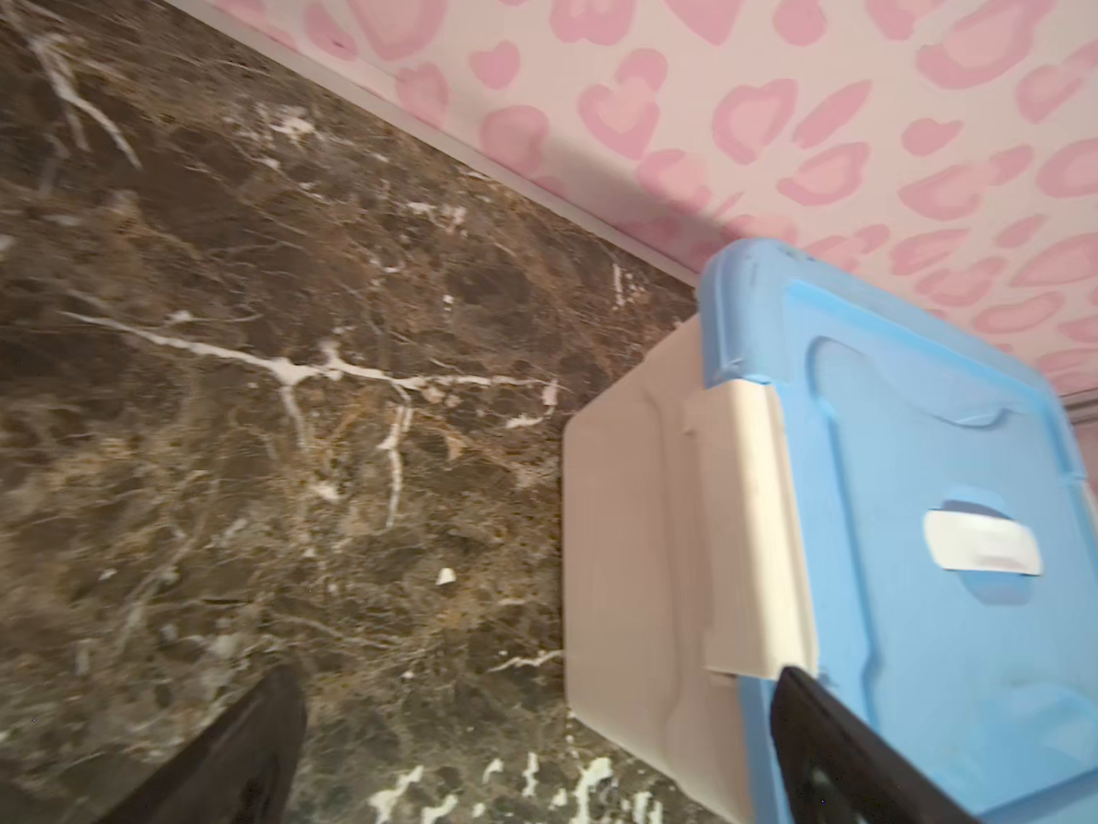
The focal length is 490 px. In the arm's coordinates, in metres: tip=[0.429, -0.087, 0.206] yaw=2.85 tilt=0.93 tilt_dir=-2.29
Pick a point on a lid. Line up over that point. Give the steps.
Lid: pixel (976, 626)
Where the gripper would land: (347, 643)
Offset right in the image ≈ 0.234 m
Offset up in the image ≈ 0.008 m
Image right, in the arm's axes = (cos(yaw), sin(yaw)) = (cos(2.85), sin(2.85)) = (-0.958, 0.287)
Image up, in the arm's axes = (-sin(yaw), cos(yaw)) = (-0.287, -0.958)
Move = offset right × image right + offset up × image up = 0.234 × (-0.958, 0.287) + 0.008 × (-0.287, -0.958) = (-0.226, 0.059) m
New position = tip + move = (0.429, -0.087) + (-0.226, 0.059) = (0.203, -0.028) m
Length of the move = √((-0.226)² + 0.059²) = 0.234 m
Already lined up (within 0.02 m)? 0.234 ≥ 0.02, so no
